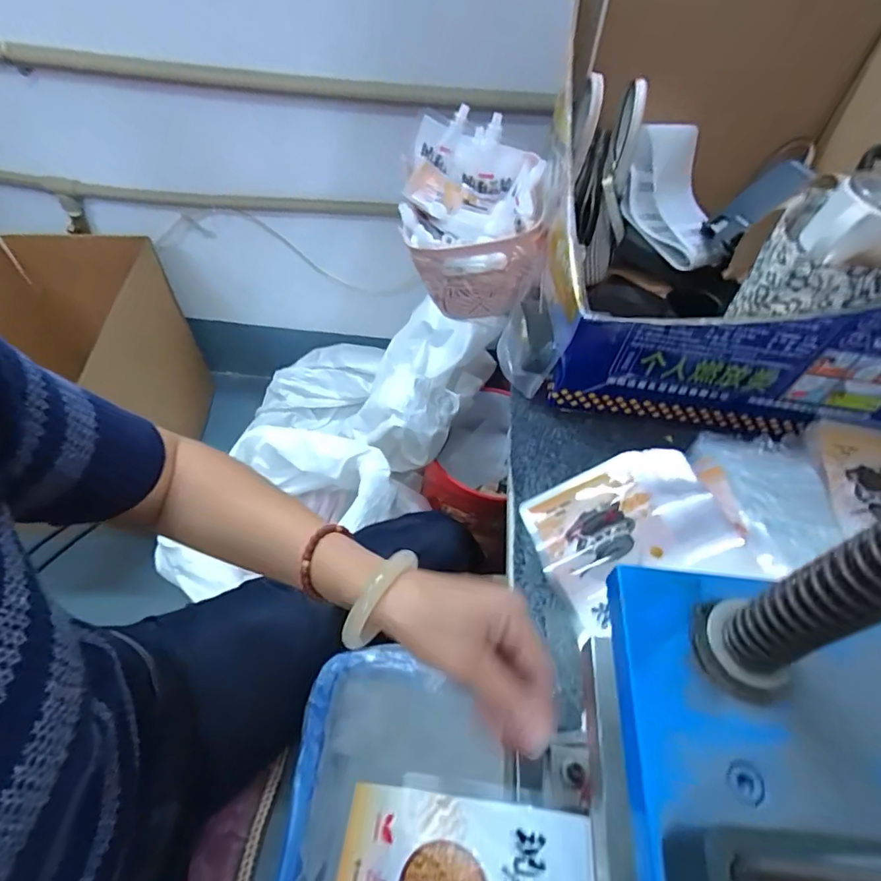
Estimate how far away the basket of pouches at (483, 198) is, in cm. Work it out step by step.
Edge pixels: (462, 103), (462, 320)
Real size ≈ 27.4 cm
Size in the image = 320 - 103 = 217 px
Focal length ≈ 520 px
Depth = focal length × real size / size in the image = 520 × 27.4 / 217 = 65.7 cm
